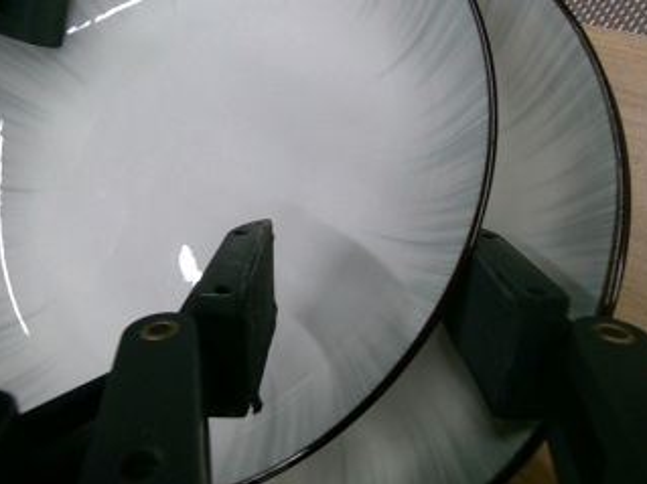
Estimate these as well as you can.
| depth reading for the bottom plate at (574, 191) (m) | 0.082 |
| depth reading for pixel (201, 77) (m) | 0.159 |
| depth reading for pixel (321, 262) (m) | 0.119 |
